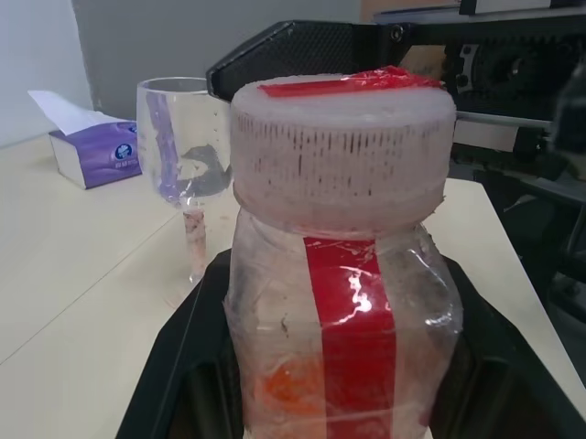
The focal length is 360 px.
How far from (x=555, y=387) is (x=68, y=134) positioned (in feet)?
1.87

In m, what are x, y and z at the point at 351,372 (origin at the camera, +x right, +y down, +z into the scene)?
(0.009, 0.025, 0.059)

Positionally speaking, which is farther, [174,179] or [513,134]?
[174,179]

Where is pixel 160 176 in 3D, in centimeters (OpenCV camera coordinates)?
(-8.8, -2.9, 23.9)

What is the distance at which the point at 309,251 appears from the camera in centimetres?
6.1

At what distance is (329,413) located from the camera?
62 mm

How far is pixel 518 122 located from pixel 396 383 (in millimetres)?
79

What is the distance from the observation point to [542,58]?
9.4 cm

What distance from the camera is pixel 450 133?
59mm

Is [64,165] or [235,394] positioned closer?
[235,394]

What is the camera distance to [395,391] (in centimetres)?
6.1

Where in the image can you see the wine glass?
(184, 165)

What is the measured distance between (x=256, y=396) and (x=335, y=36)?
3.47 inches

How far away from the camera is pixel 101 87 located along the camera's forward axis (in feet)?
2.58

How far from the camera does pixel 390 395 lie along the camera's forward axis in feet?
0.20

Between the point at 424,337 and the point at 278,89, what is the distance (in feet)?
0.16

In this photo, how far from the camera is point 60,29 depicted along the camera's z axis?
0.70 metres

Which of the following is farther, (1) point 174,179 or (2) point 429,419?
(1) point 174,179
